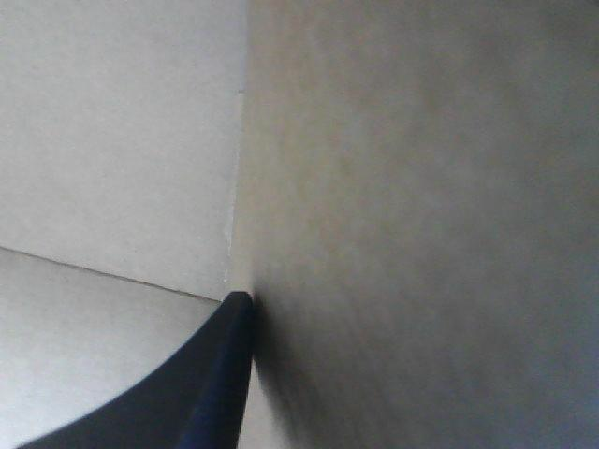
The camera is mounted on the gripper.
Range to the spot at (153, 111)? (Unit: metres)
0.210 metres.
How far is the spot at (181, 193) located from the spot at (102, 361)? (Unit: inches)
3.3 inches.
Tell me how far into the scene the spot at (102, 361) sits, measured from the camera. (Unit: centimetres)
19.3 centimetres.
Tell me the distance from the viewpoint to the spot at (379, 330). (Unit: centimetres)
5.0 centimetres.
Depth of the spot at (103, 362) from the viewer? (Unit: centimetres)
19.3 centimetres.
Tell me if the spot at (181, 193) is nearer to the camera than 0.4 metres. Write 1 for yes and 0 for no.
1
